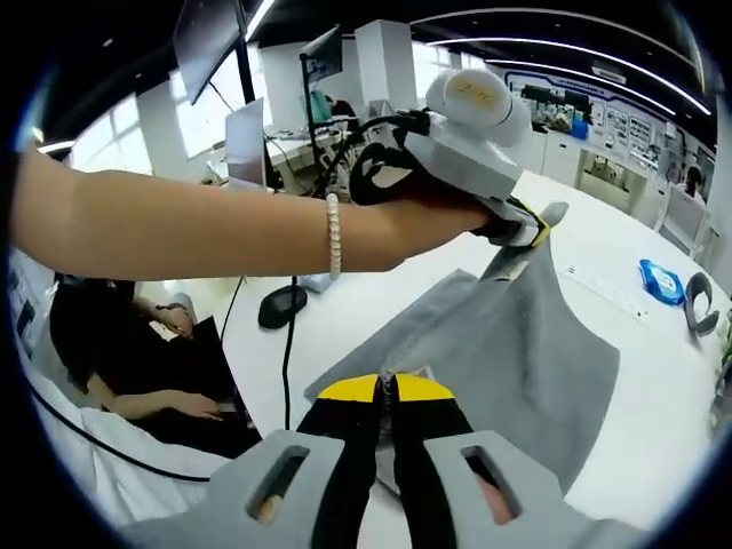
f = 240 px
Please report the distance between the lens and the surface at [426, 72]. [metres] No need to be exact. Return JSON.
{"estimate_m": 3.87}

Please report the distance between the lens and the surface at [390, 276]. [metres] No need to be exact. Return JSON.
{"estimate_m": 0.44}

Please report the distance between the lens and the surface at [578, 191]. [metres] No need to be exact. Return JSON.
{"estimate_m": 0.68}

Please report the distance between the lens and the surface at [181, 224]. [metres] No need to be exact. Return JSON.
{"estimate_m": 0.09}

Please report the distance between the lens and the surface at [275, 345]. [metres] No need to be exact. Return JSON.
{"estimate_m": 0.35}

Please report the distance between the lens and the surface at [479, 232]. [metres] No need to be exact. Return JSON.
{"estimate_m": 0.19}

Compute the norm of the vector from the surface at [479, 232] to the surface at [390, 276]. [metres] No need to be exact. Return JSON.
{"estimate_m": 0.27}

does the camera sit more than 1.2 m from the surface at [310, 148]
Return JSON.
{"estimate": true}

